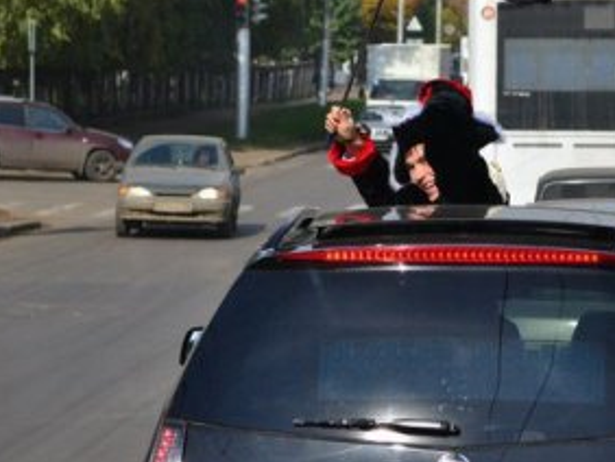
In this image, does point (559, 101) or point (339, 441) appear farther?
point (559, 101)

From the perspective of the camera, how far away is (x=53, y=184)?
145 feet

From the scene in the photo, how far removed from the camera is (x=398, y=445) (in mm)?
4840

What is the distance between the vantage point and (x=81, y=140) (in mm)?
44854

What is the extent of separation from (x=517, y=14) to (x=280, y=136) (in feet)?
140

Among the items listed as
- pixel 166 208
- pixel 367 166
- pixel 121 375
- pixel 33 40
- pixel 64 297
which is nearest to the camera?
pixel 367 166

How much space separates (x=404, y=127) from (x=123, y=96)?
63.1m

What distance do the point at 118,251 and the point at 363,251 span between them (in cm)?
2332

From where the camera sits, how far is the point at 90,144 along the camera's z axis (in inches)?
1766

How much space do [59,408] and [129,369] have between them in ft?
7.10

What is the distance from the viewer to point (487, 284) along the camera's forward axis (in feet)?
16.6

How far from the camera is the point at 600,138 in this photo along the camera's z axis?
23865mm

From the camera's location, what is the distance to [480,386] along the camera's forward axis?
4969mm

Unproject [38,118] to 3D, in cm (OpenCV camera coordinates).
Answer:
(-560, -234, 4494)

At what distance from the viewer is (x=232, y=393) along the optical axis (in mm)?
4997

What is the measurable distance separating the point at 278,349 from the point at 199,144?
2738 cm

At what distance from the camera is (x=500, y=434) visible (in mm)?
4853

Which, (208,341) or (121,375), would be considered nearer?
(208,341)

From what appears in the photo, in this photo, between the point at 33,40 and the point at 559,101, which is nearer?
the point at 559,101

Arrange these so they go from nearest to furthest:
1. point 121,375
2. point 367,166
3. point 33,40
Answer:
point 367,166 < point 121,375 < point 33,40

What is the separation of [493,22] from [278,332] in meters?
19.3

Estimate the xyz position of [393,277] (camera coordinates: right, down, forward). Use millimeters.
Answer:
(203, 111, 5072)

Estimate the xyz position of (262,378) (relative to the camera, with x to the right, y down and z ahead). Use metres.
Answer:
(-0.10, 0.34, 5.01)
